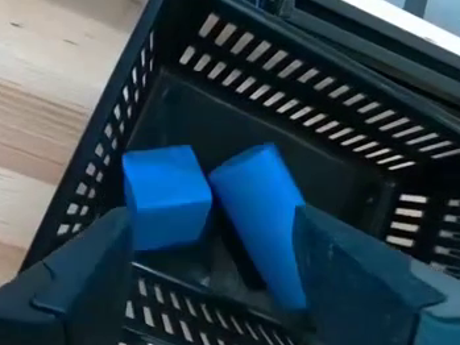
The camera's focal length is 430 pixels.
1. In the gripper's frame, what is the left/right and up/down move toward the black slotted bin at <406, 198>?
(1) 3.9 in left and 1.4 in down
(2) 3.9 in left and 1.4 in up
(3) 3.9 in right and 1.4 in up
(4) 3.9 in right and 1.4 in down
4
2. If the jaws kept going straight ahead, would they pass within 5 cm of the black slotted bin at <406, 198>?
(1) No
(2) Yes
1
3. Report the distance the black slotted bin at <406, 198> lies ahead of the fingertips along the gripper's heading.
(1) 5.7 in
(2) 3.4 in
2
